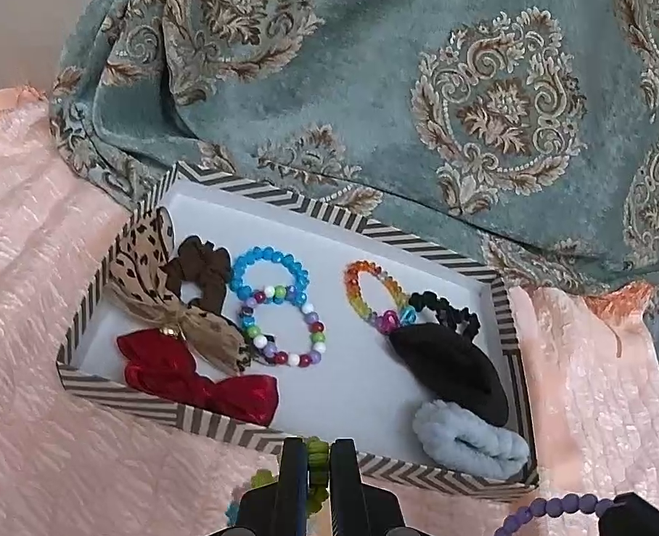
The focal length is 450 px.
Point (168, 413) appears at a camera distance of 23.3 cm.
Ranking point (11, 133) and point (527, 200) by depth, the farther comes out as point (527, 200).
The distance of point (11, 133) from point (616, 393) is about 73.8 cm.
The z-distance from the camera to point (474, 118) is 45.8 cm.
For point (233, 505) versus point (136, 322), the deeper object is point (136, 322).
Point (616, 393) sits 43.4 cm from the camera.
